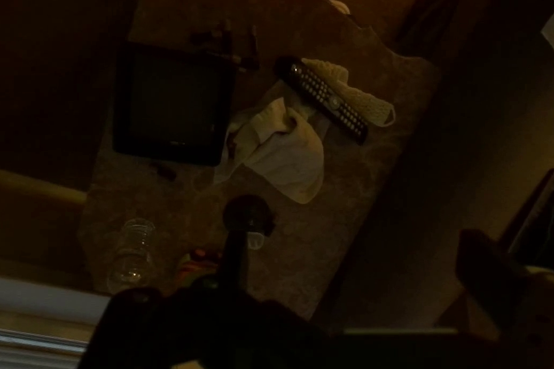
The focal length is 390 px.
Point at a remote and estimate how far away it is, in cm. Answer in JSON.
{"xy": [294, 72], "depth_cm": 63.2}
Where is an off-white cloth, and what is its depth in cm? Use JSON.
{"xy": [272, 136], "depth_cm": 65.2}
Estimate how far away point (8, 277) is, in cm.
77.7
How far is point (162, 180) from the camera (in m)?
0.71
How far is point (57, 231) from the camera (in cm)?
103.2
